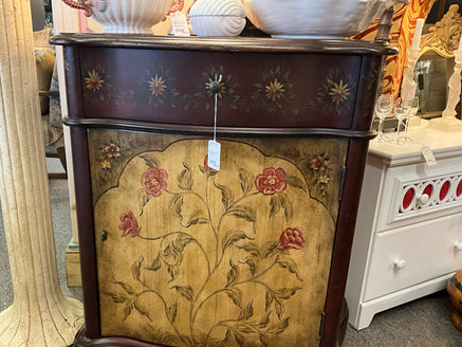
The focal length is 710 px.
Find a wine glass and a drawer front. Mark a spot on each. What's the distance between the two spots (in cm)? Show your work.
Wine glass: at (383, 113), depth: about 217.7 cm
Drawer front: at (237, 94), depth: about 165.0 cm
Gap across the image: about 47.6 cm
Depth gap = 217.7 - 165.0 = 52.7 cm
Distance = sqrt(gap across the image^2 + depth gap^2) = sqrt(47.6^2 + 52.7^2) = 71.0 cm
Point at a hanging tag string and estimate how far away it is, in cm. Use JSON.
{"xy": [216, 105], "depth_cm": 166.0}
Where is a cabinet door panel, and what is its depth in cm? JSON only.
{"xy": [215, 239], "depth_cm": 182.3}
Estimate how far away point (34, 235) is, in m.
2.089
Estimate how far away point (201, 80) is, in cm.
164.7
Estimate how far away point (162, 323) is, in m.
1.943
